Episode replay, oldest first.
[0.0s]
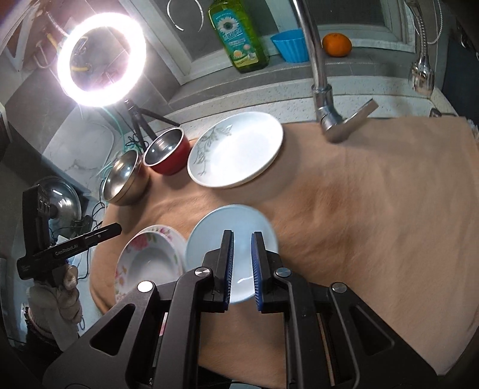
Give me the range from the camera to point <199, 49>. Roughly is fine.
~45 cm
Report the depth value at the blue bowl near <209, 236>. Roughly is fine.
~22 cm
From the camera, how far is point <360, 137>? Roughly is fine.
~24 cm
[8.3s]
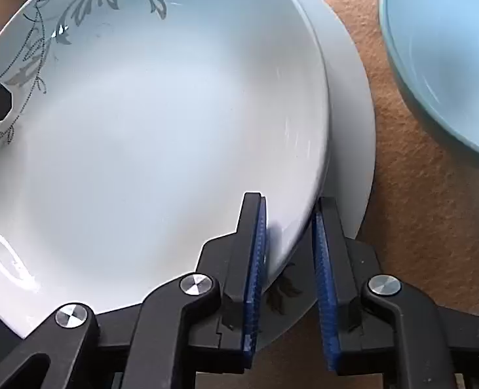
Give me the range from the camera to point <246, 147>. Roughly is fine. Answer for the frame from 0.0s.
~33 cm
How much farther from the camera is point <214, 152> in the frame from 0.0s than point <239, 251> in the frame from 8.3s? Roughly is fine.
27 cm
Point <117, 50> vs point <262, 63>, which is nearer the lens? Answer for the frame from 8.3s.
Point <262, 63>
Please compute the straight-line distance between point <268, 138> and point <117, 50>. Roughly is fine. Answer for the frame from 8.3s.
~9 cm
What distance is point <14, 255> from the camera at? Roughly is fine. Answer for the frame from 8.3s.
~17 cm
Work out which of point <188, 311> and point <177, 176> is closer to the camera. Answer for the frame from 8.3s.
Point <188, 311>
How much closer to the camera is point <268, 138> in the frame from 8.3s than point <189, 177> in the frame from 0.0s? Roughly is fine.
21 cm
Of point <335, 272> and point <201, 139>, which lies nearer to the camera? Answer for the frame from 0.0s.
Point <335, 272>
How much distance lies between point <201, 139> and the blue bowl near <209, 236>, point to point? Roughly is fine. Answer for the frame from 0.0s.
~22 cm
